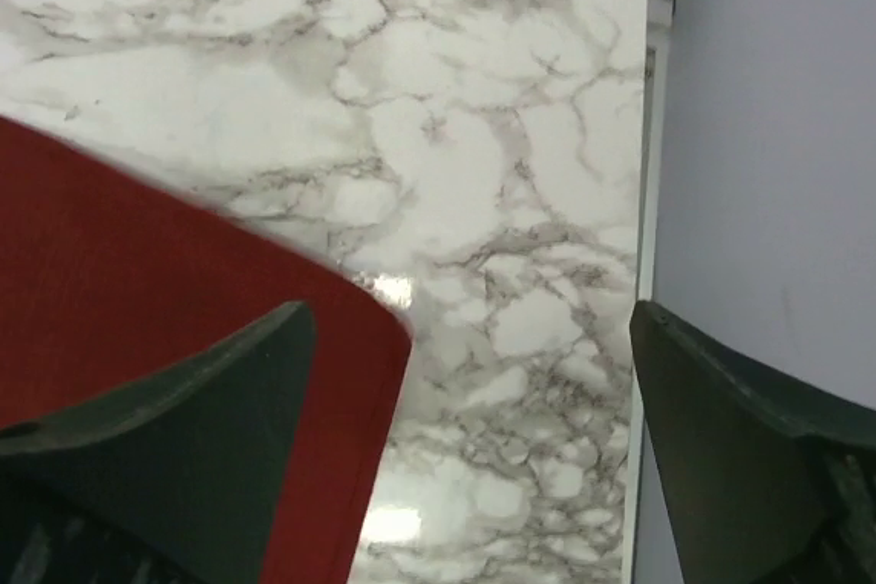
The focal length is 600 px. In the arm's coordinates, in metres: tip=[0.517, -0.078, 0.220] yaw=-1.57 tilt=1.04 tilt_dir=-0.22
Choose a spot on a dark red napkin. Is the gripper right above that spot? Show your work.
Dark red napkin: pixel (124, 279)
Going straight down, the gripper lands at: (360, 316)
Gap right in the picture ~ -0.115 m
Gap up in the picture ~ 0.019 m
Picture right, in the arm's axes = (cos(yaw), sin(yaw)) = (cos(-1.57), sin(-1.57)) = (0.001, -1.000)
Picture up, in the arm's axes = (-sin(yaw), cos(yaw)) = (1.000, 0.001)
Move = gap right * picture right + gap up * picture up = -0.115 * (0.001, -1.000) + 0.019 * (1.000, 0.001) = (0.019, 0.115) m
Goal = tip + move = (0.517, -0.078) + (0.019, 0.115) = (0.536, 0.037) m
Length of the move = sqrt(0.019**2 + 0.115**2) = 0.117 m
Lined up (within 0.02 m)? 0.117 >= 0.02, so no
